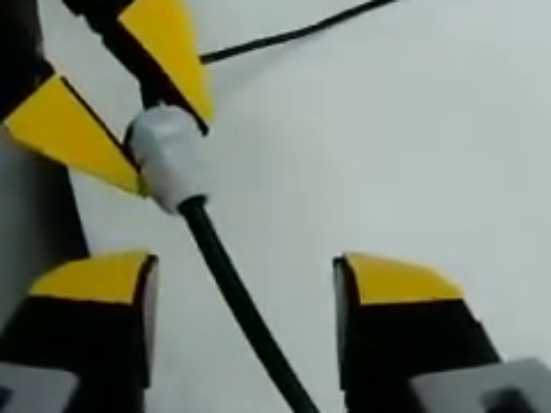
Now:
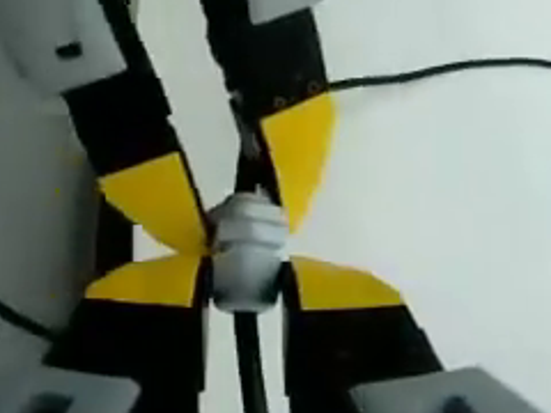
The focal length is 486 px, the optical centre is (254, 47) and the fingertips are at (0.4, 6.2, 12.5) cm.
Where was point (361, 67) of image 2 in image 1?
[266, 29]
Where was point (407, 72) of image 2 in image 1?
[315, 23]
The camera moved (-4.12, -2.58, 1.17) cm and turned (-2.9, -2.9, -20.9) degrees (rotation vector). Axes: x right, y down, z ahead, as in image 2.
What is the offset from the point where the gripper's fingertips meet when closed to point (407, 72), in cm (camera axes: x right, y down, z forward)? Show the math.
Same point in image 1: (315, 23)
Lens distortion: too large to triangulate
Depth by eye ≈ 36.1 cm
Right of the camera ≈ 11.8 cm
Down from the camera ≈ 1.9 cm
From the fingertips = (right, down, depth) - fingertips = (11.8, 1.9, 36.1) - (0.4, 6.2, 12.5) = (11.4, -4.3, 23.6) cm
Between the fingers? no
